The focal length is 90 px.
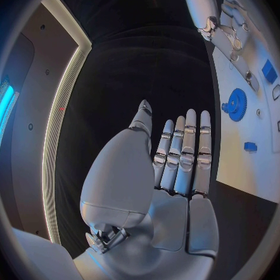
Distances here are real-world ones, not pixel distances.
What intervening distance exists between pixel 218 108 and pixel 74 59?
1.555m

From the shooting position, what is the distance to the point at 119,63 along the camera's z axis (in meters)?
0.690

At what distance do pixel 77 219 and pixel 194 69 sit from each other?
4.989ft

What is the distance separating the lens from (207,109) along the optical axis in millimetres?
451

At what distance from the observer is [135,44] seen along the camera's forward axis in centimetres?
68.3

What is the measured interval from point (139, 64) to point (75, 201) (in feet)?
3.843

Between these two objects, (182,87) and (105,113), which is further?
(105,113)

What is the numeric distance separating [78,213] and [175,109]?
1107mm

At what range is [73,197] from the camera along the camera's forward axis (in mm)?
645

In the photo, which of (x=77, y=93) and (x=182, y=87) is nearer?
(x=182, y=87)

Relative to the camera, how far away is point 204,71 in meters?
0.482

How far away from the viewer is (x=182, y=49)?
555 mm

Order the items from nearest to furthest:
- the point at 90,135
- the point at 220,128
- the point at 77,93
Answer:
the point at 220,128
the point at 90,135
the point at 77,93

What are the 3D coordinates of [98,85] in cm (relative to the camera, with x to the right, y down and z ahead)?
(-40.2, -42.1, 72.3)

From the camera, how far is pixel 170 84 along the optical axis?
1.756 ft

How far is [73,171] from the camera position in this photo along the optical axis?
0.679 m

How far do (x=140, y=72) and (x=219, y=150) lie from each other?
65.9cm

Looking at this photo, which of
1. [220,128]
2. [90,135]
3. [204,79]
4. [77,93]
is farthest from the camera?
[77,93]

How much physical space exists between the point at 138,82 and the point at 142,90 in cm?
7.2

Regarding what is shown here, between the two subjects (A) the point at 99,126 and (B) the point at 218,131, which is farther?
(A) the point at 99,126

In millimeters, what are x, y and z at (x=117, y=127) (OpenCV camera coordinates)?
(-158, -73, 599)

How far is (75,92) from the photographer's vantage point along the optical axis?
845mm

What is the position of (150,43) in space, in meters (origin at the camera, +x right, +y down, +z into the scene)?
(0.096, -0.750, 0.640)
